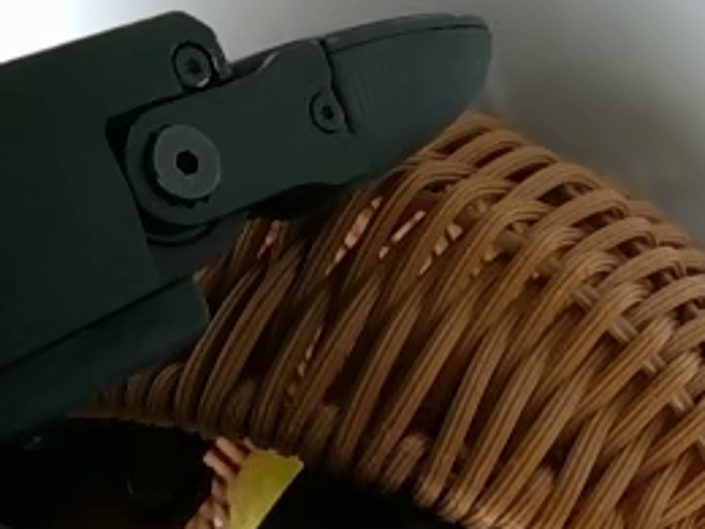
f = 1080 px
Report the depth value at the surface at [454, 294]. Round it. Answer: About 0.12m.
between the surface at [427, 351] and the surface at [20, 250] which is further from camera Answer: The surface at [427, 351].
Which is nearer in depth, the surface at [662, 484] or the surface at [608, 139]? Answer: The surface at [662, 484].
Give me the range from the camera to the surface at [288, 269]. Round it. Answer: About 0.12m.
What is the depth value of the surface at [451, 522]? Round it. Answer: About 0.11m.
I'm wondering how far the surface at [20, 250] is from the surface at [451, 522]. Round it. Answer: About 0.06m.
